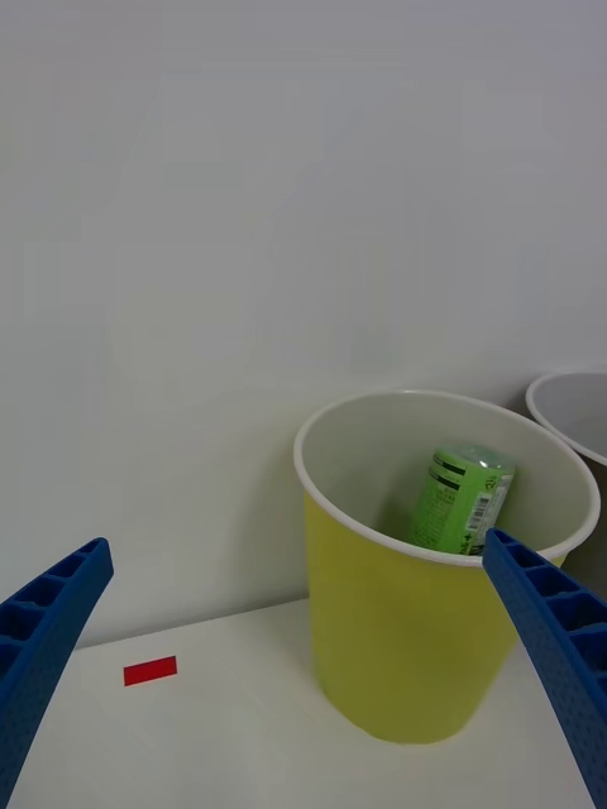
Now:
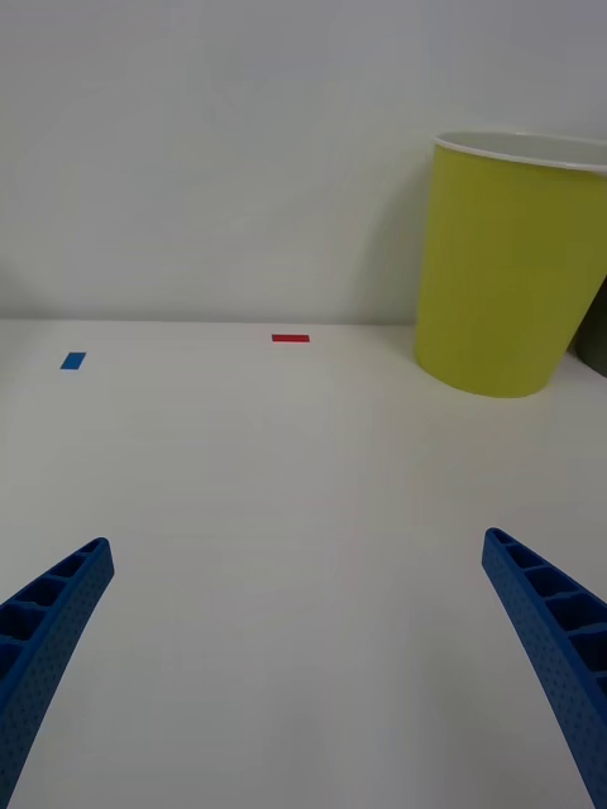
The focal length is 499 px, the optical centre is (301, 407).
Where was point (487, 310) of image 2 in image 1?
[401, 673]
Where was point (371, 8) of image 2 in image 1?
[196, 292]
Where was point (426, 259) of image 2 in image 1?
[313, 587]
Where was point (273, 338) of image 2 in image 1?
[126, 676]
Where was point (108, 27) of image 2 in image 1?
out of view
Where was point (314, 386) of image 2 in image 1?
[182, 792]
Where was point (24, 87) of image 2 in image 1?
out of view
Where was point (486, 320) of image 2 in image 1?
[401, 681]
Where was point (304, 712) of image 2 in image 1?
out of view
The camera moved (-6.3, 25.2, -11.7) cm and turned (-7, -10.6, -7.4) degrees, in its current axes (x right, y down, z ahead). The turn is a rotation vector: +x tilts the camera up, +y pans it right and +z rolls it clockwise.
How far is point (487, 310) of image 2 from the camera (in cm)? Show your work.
In image 1: (401, 673)
Lens distortion: small
Without the rotation = (401, 673) rotated by (7, 10.6, 7.4) degrees = (461, 626)
Parallax in y = 626 - 310 = 316 px
Pixels from centre = 626 - 407 = 219 px
Depth = (focal length * move down - pixels from centre * move ahead) / parallax = (499 * 25.2 - 219 * (-11.7)) / 316 = (12574.8 - (-2562.3)) / 316 = 15137.1 / 316 = 47.9 cm
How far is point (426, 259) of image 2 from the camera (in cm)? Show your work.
In image 1: (313, 587)
Lens distortion: small
Without the rotation = (313, 587) rotated by (7, 10.6, 7.4) degrees = (385, 529)
Parallax in y = 529 - 259 = 270 px
Pixels from centre = 529 - 407 = 122 px
Depth = (focal length * move down - pixels from centre * move ahead) / parallax = (499 * 25.2 - 122 * (-11.7)) / 270 = (12574.8 - (-1427.4)) / 270 = 14002.2 / 270 = 51.9 cm
